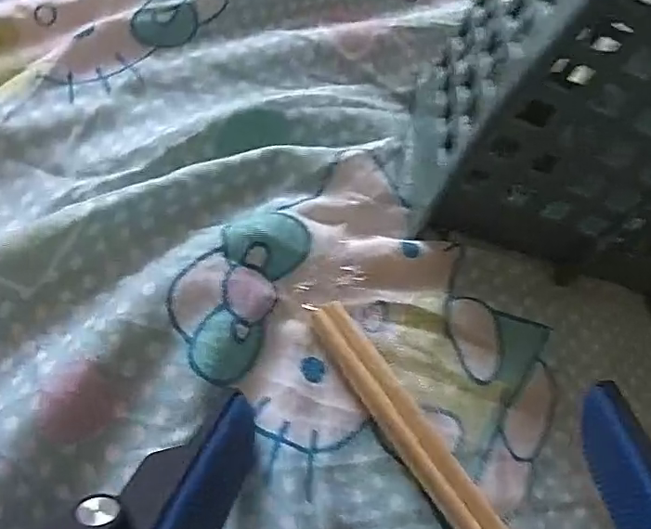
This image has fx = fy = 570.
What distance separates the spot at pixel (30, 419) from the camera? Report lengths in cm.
I'd say 10.3 cm.
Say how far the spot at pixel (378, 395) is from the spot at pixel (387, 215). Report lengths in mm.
About 56 mm, straight-line.
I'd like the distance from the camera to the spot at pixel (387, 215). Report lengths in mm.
Roughly 167 mm.
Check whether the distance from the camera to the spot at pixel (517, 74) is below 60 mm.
No
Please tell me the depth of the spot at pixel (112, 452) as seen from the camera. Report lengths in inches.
Estimated at 4.3 in.
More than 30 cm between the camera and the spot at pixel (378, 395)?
No
